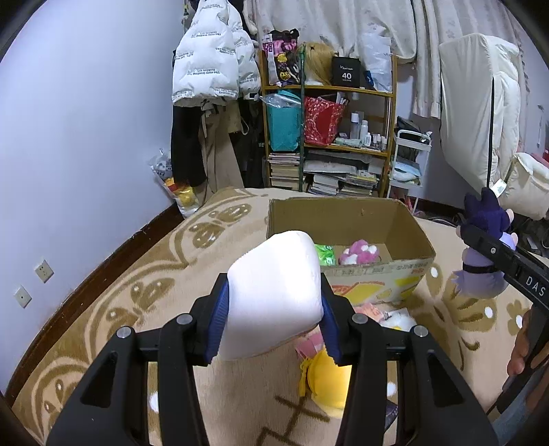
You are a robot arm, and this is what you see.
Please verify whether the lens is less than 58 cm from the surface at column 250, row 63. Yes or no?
No
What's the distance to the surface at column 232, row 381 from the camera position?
Approximately 21.4 cm.
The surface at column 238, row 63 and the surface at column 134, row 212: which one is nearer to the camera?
Closer: the surface at column 238, row 63
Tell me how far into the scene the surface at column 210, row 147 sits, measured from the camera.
The camera is 107.3 cm from the surface at column 210, row 147.
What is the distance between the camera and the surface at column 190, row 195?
I'd estimate 115.5 cm.
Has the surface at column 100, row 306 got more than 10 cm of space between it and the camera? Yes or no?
Yes
